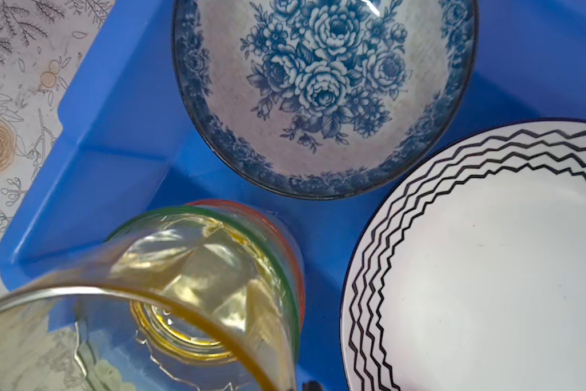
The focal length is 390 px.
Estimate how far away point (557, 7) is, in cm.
15.4
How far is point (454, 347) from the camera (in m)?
0.231
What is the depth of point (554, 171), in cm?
21.2
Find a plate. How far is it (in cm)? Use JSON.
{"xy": [325, 30], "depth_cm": 19.1}
